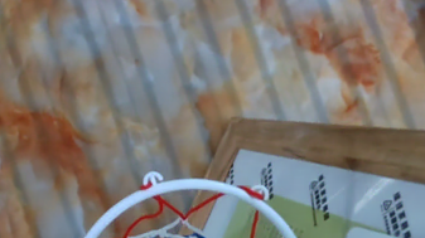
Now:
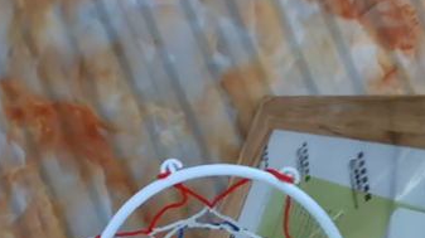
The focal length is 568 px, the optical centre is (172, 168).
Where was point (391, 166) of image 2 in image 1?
[348, 189]
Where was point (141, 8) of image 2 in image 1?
[125, 27]
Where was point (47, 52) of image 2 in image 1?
[29, 62]
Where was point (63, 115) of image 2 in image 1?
[41, 124]
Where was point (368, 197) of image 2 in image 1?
[327, 216]
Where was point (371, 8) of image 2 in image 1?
[338, 45]
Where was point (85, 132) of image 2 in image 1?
[61, 142]
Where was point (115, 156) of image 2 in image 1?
[89, 167]
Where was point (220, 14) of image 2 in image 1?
[198, 39]
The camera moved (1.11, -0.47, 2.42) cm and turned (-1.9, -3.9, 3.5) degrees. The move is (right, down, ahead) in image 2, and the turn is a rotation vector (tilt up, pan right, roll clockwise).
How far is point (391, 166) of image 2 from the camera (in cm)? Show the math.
In image 1: (348, 189)
Lens distortion: small
With the camera's turn undone = (348, 189) rotated by (1.9, 3.9, -3.5) degrees = (392, 158)
Disparity in y = 158 - 166 = -8 px, too small to triangulate
Depth ≈ 34.6 cm
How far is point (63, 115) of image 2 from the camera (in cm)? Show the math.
In image 1: (41, 124)
Lens distortion: small
With the camera's turn undone = (41, 124) rotated by (1.9, 3.9, -3.5) degrees = (78, 113)
Disparity in x = 78 - 63 = 15 px
Pixels from centre = 78 - 172 = -94 px
Depth = (focal length × move right - pixels from centre × move ahead) / disparity = (568 × 1.11 - (-94) × 2.42) / 15 = (630.48 - (-227.48)) / 15 = 857.96 / 15 = 57.2 cm
